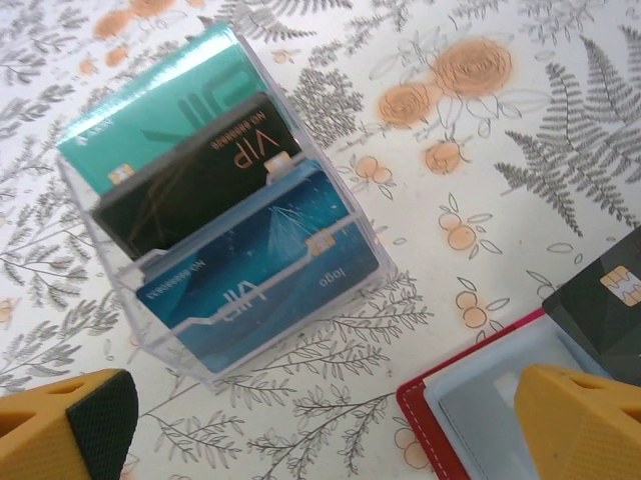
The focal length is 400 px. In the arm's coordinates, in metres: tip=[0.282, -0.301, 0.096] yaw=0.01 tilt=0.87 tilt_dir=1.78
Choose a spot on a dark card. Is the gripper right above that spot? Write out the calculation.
Dark card: pixel (606, 311)
Going straight down, the gripper lands at: (371, 395)
Offset right in the image ≈ 0.081 m
Offset up in the image ≈ 0.022 m
Image right, in the arm's axes = (cos(yaw), sin(yaw)) = (cos(0.01), sin(0.01)) = (1.000, 0.010)
Image up, in the arm's axes = (-sin(yaw), cos(yaw)) = (-0.010, 1.000)
Move = offset right · image right + offset up · image up = 0.081 · (1.000, 0.010) + 0.022 · (-0.010, 1.000) = (0.081, 0.023) m
Goal = tip + move = (0.282, -0.301) + (0.081, 0.023) = (0.363, -0.278) m
Distance to move = √(0.081² + 0.023²) = 0.084 m
Lined up (within 0.02 m)? 0.084 ≥ 0.02, so no
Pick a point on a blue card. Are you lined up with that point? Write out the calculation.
Blue card: pixel (271, 264)
Going straight down, the gripper lands at: (371, 395)
Offset right in the image ≈ -0.034 m
Offset up in the image ≈ 0.051 m
Image right, in the arm's axes = (cos(yaw), sin(yaw)) = (cos(0.01), sin(0.01)) = (1.000, 0.010)
Image up, in the arm's axes = (-sin(yaw), cos(yaw)) = (-0.010, 1.000)
Move = offset right · image right + offset up · image up = -0.034 · (1.000, 0.010) + 0.051 · (-0.010, 1.000) = (-0.035, 0.051) m
Goal = tip + move = (0.282, -0.301) + (-0.035, 0.051) = (0.247, -0.250) m
Distance to move = √((-0.035)² + 0.051²) = 0.062 m
Lined up (within 0.02 m)? 0.062 ≥ 0.02, so no
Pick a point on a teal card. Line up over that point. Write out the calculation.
Teal card: pixel (171, 111)
Going straight down, the gripper lands at: (371, 395)
Offset right in the image ≈ -0.073 m
Offset up in the image ≈ 0.117 m
Image right, in the arm's axes = (cos(yaw), sin(yaw)) = (cos(0.01), sin(0.01)) = (1.000, 0.010)
Image up, in the arm's axes = (-sin(yaw), cos(yaw)) = (-0.010, 1.000)
Move = offset right · image right + offset up · image up = -0.073 · (1.000, 0.010) + 0.117 · (-0.010, 1.000) = (-0.074, 0.116) m
Goal = tip + move = (0.282, -0.301) + (-0.074, 0.116) = (0.208, -0.185) m
Distance to move = √((-0.074)² + 0.116²) = 0.138 m
Lined up to begin with (within 0.02 m)? 0.138 ≥ 0.02, so no
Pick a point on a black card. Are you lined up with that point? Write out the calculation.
Black card: pixel (201, 180)
Going straight down, the gripper lands at: (371, 395)
Offset right in the image ≈ -0.059 m
Offset up in the image ≈ 0.085 m
Image right, in the arm's axes = (cos(yaw), sin(yaw)) = (cos(0.01), sin(0.01)) = (1.000, 0.010)
Image up, in the arm's axes = (-sin(yaw), cos(yaw)) = (-0.010, 1.000)
Move = offset right · image right + offset up · image up = -0.059 · (1.000, 0.010) + 0.085 · (-0.010, 1.000) = (-0.060, 0.084) m
Goal = tip + move = (0.282, -0.301) + (-0.060, 0.084) = (0.222, -0.217) m
Distance to move = √((-0.060)² + 0.084²) = 0.103 m
Lined up (within 0.02 m)? 0.103 ≥ 0.02, so no
